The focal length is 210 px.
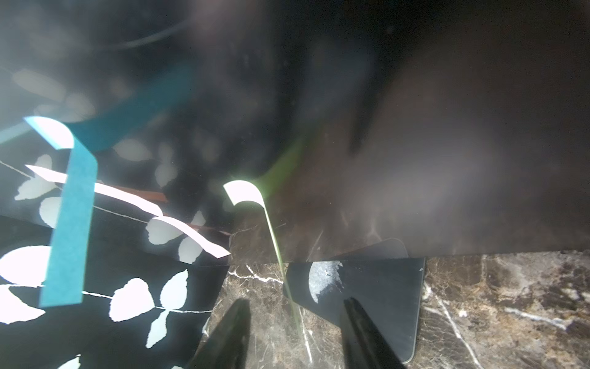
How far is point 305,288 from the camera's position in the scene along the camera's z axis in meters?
0.428

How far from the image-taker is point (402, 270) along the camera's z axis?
1.034 ft

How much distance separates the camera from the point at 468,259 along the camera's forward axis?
0.276 m

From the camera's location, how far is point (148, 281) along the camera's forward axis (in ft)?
1.782

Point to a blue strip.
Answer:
(68, 230)

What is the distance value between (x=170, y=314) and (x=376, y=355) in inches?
27.24

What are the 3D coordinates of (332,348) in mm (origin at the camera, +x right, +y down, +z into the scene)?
(68, 254, 351)

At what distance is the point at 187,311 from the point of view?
60.4 centimetres

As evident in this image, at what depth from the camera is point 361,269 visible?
0.359 metres

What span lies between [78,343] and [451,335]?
718 millimetres

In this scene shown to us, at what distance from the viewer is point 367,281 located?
34.4 centimetres

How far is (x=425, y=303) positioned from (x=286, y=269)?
0.934ft

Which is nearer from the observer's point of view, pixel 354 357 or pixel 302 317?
pixel 354 357

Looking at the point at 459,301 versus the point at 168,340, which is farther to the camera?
the point at 168,340

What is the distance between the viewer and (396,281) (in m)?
0.315

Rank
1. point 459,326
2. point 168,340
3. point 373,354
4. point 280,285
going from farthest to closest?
point 168,340 → point 280,285 → point 459,326 → point 373,354

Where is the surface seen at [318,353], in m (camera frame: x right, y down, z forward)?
(0.046, 0.270, 0.363)

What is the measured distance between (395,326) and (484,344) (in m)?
0.095
